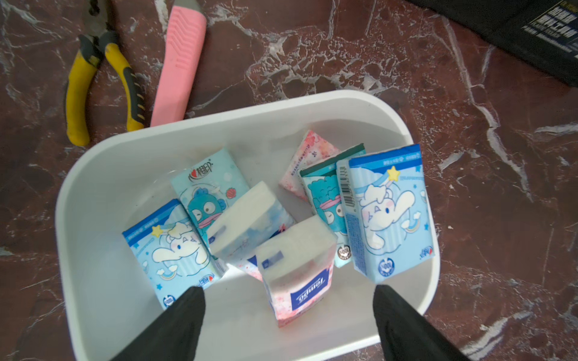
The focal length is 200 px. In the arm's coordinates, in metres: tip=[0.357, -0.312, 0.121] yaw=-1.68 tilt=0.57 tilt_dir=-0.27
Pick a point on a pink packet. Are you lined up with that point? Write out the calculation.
Pink packet: at (316, 149)
Going straight down, the gripper lands at: (284, 273)
Gap right in the picture ≈ 0.031 m
Gap up in the picture ≈ 0.082 m
Picture right, in the arm's axes = (cos(yaw), sin(yaw)) = (cos(-1.68), sin(-1.68)) = (-0.109, -0.994)
Picture up, in the arm's axes = (-sin(yaw), cos(yaw)) = (0.994, -0.109)
Move = gap right × picture right + gap up × picture up = 0.031 × (-0.109, -0.994) + 0.082 × (0.994, -0.109) = (0.078, -0.040) m
Target = tip + move = (0.357, -0.312) + (0.078, -0.040) = (0.435, -0.352) m
Length of the move = √(0.078² + (-0.040)²) = 0.088 m
Lined up (within 0.02 m)? 0.088 ≥ 0.02, so no
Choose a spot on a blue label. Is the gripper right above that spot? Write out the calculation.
Blue label: at (306, 294)
Going straight down, the gripper lands at: (284, 273)
Gap right in the picture ≈ 0.017 m
Gap up in the picture ≈ -0.021 m
Picture right, in the arm's axes = (cos(yaw), sin(yaw)) = (cos(-1.68), sin(-1.68)) = (-0.109, -0.994)
Picture up, in the arm's axes = (-sin(yaw), cos(yaw)) = (0.994, -0.109)
Move = gap right × picture right + gap up × picture up = 0.017 × (-0.109, -0.994) + (-0.021) × (0.994, -0.109) = (-0.023, -0.015) m
Target = tip + move = (0.357, -0.312) + (-0.023, -0.015) = (0.334, -0.327) m
Length of the move = √((-0.023)² + (-0.015)²) = 0.027 m
Lined up (within 0.02 m)? 0.027 ≥ 0.02, so no
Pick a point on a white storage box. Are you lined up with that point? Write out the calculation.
White storage box: at (115, 188)
Going straight down, the gripper lands at: (284, 273)
Gap right in the picture ≈ -0.126 m
Gap up in the picture ≈ 0.050 m
Picture right, in the arm's axes = (cos(yaw), sin(yaw)) = (cos(-1.68), sin(-1.68)) = (-0.109, -0.994)
Picture up, in the arm's axes = (-sin(yaw), cos(yaw)) = (0.994, -0.109)
Move = gap right × picture right + gap up × picture up = -0.126 × (-0.109, -0.994) + 0.050 × (0.994, -0.109) = (0.063, 0.120) m
Target = tip + move = (0.357, -0.312) + (0.063, 0.120) = (0.420, -0.192) m
Length of the move = √(0.063² + 0.120²) = 0.136 m
Lined up (within 0.02 m)? 0.136 ≥ 0.02, so no
